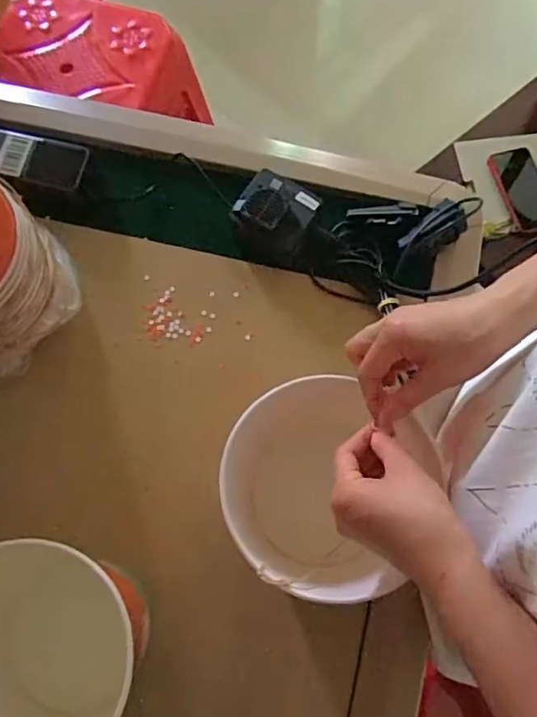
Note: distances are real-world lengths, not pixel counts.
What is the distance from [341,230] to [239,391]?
20.3 cm

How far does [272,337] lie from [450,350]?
244mm

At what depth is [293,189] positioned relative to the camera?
58.9 cm

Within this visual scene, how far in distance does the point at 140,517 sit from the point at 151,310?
0.699 ft

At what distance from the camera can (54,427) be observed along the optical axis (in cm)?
55.8

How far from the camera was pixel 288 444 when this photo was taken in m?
0.516

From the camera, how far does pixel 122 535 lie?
0.535m

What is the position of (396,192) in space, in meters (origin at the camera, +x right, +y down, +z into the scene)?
(0.140, -0.183, 0.619)

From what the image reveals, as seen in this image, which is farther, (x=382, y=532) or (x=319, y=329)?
(x=319, y=329)

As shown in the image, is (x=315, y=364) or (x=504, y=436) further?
(x=315, y=364)

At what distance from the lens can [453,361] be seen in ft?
1.222

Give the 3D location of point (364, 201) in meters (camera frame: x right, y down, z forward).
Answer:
(0.105, -0.172, 0.615)

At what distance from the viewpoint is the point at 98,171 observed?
62.2 centimetres

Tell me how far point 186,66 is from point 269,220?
549 mm

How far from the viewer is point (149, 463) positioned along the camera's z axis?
561 millimetres

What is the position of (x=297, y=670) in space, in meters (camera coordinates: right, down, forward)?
(0.026, 0.282, 0.491)

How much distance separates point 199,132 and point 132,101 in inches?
11.80

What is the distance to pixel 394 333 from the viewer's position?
0.377m

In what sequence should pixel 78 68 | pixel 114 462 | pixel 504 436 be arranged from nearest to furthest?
pixel 504 436
pixel 114 462
pixel 78 68

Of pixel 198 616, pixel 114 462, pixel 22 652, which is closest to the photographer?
pixel 22 652

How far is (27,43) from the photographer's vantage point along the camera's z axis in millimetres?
920

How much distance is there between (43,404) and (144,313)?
0.138m

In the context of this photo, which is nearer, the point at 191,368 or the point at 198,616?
the point at 198,616
